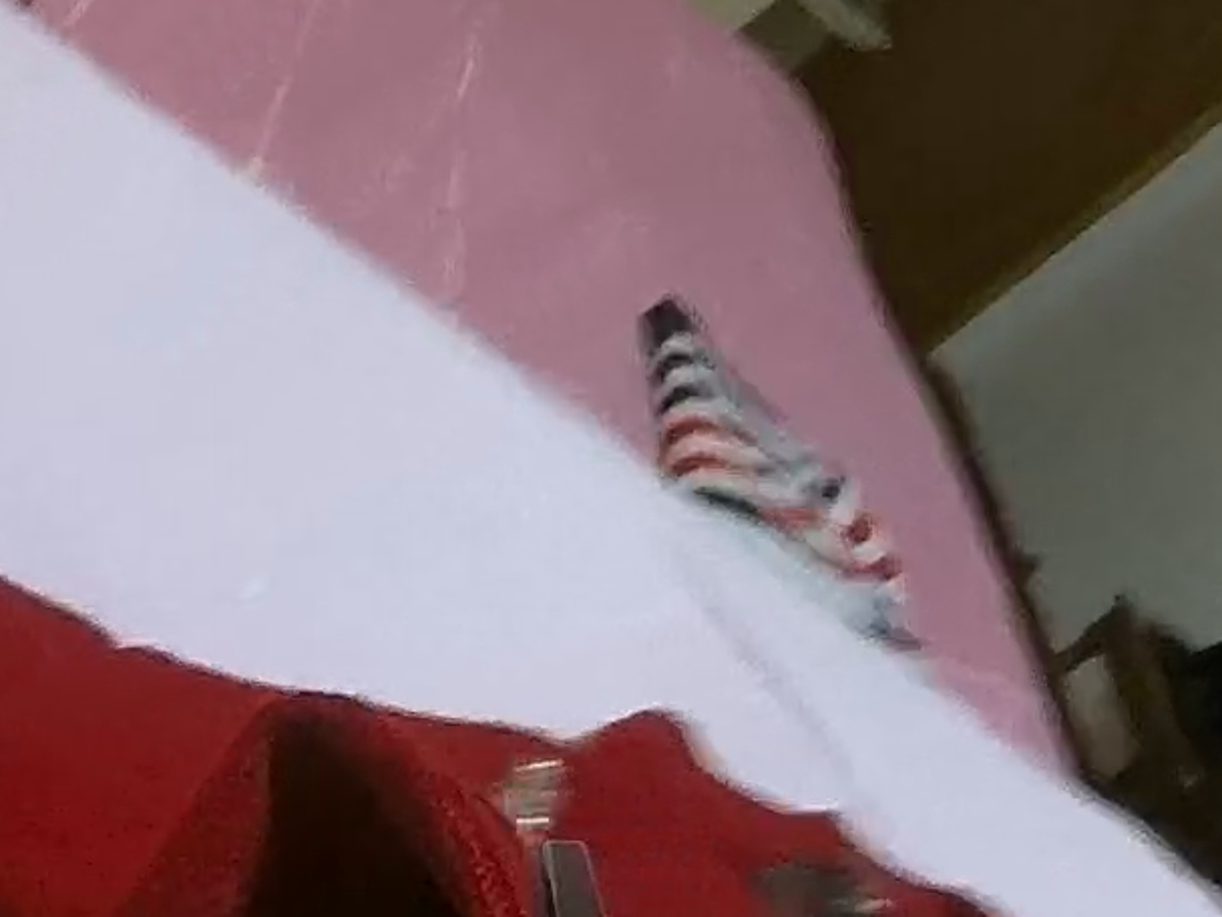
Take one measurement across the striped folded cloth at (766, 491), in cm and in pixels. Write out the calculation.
True size ~ 30.4 cm
Opposite edges: (644, 359), (917, 654)
Apparent size = sqrt((917 - 644)**2 + (654 - 359)**2) = 402 px
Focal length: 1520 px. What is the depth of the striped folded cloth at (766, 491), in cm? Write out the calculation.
Distance = focal length * true size / apparent size = 1520 * 30.4 / 402 = 114.9 cm
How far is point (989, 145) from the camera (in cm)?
333.6
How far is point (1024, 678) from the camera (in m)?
1.277
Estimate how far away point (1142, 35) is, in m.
3.136
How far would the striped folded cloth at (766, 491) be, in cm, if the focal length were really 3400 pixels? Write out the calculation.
Distance = focal length * true size / apparent size = 3400 * 30.4 / 402 = 257.1 cm
